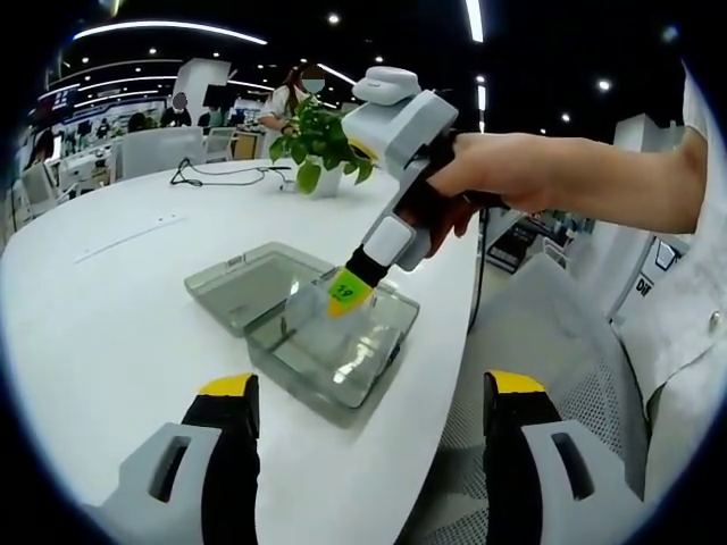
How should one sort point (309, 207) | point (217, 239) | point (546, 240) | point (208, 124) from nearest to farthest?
point (217, 239) < point (309, 207) < point (546, 240) < point (208, 124)

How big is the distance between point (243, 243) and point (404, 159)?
1.098 ft

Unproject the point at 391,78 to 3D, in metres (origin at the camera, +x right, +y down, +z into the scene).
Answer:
(0.015, -0.128, 0.122)

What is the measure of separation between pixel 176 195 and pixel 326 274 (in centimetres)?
55.8

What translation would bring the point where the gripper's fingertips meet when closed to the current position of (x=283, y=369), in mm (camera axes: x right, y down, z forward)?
(-68, 16, 47)

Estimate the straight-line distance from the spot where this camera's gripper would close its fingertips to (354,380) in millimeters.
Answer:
114

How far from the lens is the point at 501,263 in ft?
8.944

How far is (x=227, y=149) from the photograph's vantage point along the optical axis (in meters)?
2.306

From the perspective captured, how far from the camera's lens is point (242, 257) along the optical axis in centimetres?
29.0

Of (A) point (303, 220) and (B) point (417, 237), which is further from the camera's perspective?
(A) point (303, 220)

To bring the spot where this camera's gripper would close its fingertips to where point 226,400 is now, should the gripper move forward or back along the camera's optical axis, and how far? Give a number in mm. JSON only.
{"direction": "back", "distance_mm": 47}

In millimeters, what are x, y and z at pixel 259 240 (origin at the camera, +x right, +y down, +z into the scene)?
(-197, -55, 397)

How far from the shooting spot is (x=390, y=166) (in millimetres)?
160

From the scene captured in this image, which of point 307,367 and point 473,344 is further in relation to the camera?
point 473,344

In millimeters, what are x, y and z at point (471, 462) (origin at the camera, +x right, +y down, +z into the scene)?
(94, 175, 150)

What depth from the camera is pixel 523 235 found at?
8.091 ft

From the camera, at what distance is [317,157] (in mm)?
613

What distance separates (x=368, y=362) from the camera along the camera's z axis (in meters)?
0.240

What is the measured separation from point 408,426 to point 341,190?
32.21 inches

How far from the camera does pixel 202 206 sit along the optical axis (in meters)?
0.460

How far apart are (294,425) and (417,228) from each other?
0.181 m

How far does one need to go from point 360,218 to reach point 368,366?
456mm

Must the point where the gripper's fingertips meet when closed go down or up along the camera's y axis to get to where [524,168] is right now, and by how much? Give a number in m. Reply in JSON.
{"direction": "up", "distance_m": 0.123}

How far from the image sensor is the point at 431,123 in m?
0.130

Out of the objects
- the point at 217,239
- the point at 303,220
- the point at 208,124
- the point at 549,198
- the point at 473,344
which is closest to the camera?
the point at 549,198

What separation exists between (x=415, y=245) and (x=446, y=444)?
0.649 feet

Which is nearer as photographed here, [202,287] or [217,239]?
[202,287]
